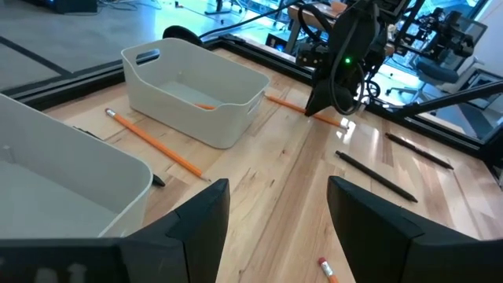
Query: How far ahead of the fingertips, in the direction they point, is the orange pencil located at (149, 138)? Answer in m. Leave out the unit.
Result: 0.226
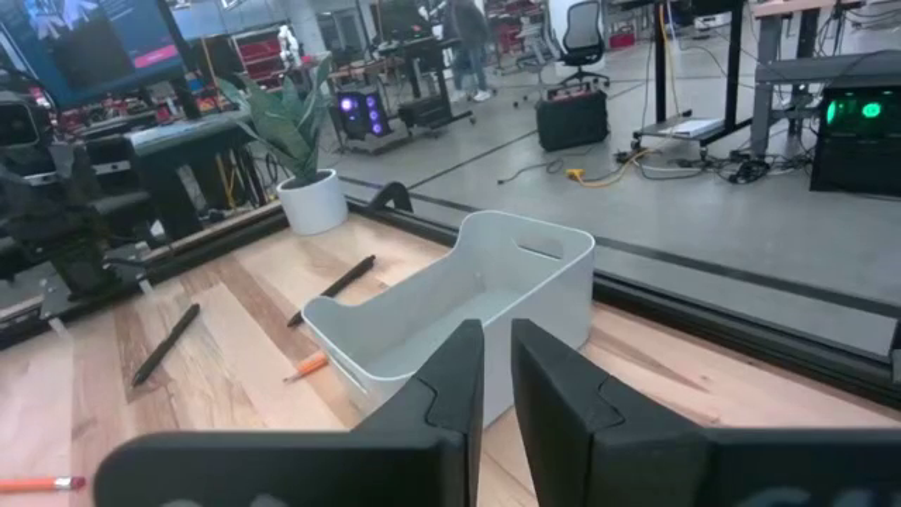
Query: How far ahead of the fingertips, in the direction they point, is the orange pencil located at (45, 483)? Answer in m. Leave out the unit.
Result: 0.163
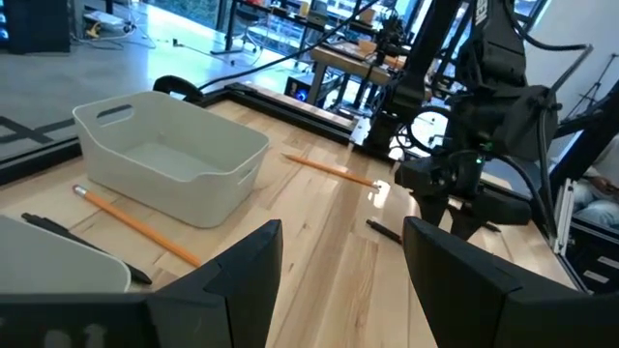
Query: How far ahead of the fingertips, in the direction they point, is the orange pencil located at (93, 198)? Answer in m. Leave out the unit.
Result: 0.215
